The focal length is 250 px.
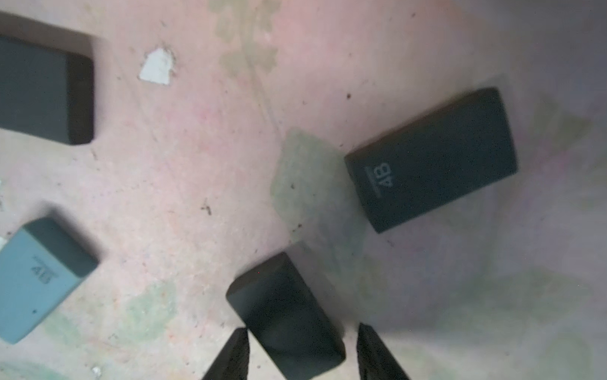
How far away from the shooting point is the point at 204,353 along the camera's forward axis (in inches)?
4.16

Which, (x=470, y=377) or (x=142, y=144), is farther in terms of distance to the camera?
(x=470, y=377)

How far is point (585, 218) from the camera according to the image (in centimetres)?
9.0

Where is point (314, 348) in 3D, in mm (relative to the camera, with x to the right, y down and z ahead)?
(4, 54, 93)

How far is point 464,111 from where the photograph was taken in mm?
73

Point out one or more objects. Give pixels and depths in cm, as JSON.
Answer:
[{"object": "counter", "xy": [186, 154], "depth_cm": 8.5}]

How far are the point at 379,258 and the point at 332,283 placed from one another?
0.02 m

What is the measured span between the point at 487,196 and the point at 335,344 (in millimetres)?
72

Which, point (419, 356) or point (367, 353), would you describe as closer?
point (367, 353)

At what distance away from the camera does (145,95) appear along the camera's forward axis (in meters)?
0.08

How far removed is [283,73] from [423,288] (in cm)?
8.7

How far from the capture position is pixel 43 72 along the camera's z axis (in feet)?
0.23

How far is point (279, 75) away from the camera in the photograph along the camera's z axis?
7.9 centimetres

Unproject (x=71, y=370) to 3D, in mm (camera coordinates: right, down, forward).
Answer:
(-104, 75, 109)

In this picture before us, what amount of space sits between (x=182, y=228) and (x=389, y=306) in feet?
0.27

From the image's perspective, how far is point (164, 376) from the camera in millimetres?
109

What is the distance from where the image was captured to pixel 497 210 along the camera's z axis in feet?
0.29
